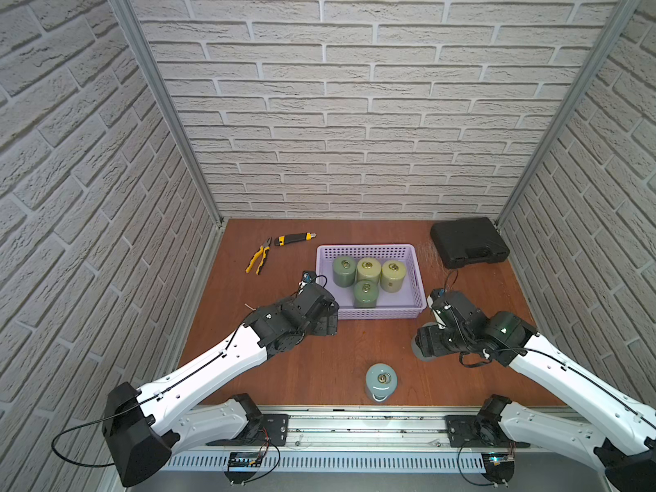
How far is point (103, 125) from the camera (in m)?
0.67
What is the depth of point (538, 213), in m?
1.04
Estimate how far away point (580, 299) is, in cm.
84.4
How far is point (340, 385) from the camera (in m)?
0.83
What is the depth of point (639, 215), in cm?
67.7
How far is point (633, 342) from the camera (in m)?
0.69
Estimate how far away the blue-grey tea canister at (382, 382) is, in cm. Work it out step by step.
Endpoints: (366, 382), (398, 382)
Physical size ≈ 8.1 cm
Size in pixels = 398 - 366 = 32 px
Focal length ≈ 300 px
Depth = focal length · physical size / size in pixels = 300 · 8.1 / 32 = 75.9 cm
